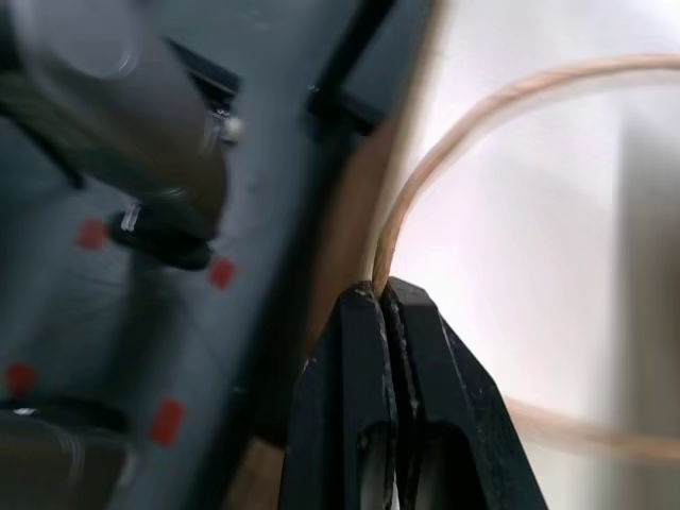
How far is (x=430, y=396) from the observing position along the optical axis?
0.207 ft

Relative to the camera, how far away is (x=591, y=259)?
136mm

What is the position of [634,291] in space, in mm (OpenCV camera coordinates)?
(99, 12, 137)

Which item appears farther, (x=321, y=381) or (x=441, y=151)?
(x=441, y=151)

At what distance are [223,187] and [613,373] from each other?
353 millimetres

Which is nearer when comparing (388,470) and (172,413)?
(388,470)

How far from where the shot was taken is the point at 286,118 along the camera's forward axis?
934 millimetres

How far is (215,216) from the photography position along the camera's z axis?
1.421 ft

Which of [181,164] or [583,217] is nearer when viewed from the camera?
[583,217]

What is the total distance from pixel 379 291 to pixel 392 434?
0.107 ft

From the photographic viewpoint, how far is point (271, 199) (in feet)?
2.885

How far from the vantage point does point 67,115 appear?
223 mm

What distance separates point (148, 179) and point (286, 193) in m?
0.591

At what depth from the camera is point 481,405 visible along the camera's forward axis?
0.065 metres

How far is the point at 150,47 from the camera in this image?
24.4 centimetres

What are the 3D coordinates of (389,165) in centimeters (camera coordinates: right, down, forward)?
(1.5, -2.5, 11.5)

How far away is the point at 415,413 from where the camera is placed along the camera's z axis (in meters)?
0.062

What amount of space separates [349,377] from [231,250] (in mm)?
788

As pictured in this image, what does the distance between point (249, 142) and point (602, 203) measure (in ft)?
2.677

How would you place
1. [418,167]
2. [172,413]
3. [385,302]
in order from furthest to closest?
[172,413]
[418,167]
[385,302]

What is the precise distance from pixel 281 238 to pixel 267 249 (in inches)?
1.51

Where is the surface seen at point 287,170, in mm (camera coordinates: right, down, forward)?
(-105, -183, 910)

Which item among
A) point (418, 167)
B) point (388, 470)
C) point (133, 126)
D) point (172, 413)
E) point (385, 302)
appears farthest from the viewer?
point (172, 413)
